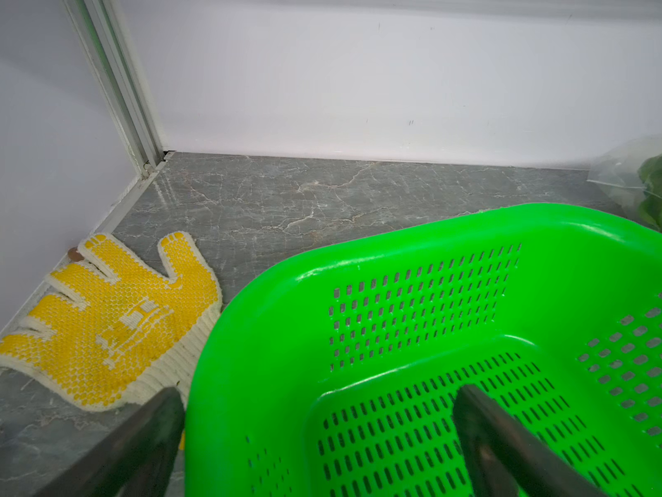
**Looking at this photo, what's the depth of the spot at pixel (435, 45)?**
36.9cm.

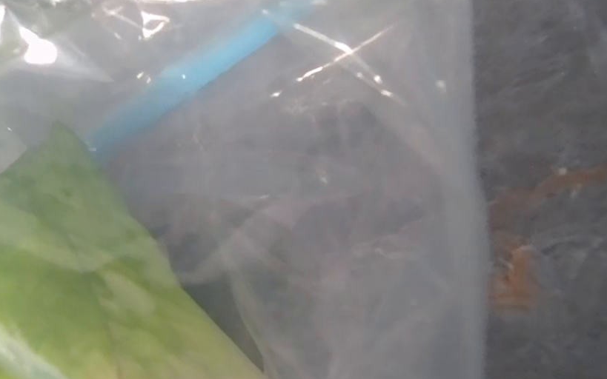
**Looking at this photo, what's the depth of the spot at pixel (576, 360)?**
11.7cm.

